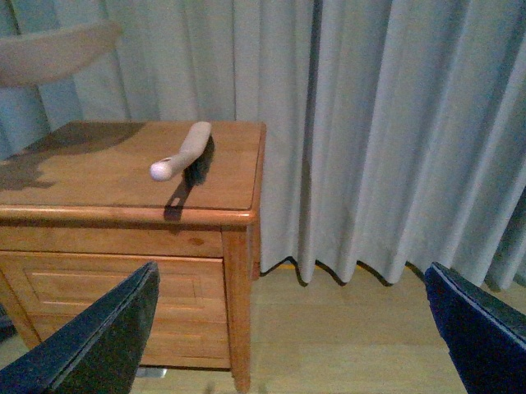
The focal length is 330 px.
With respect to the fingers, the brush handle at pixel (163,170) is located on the left.
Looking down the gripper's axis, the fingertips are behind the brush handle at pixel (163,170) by 24.6 cm.
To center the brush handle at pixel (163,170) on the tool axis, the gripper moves 11.6 cm to the left and 7.9 cm down.
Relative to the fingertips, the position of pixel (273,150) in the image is higher.
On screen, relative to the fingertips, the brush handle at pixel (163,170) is higher.
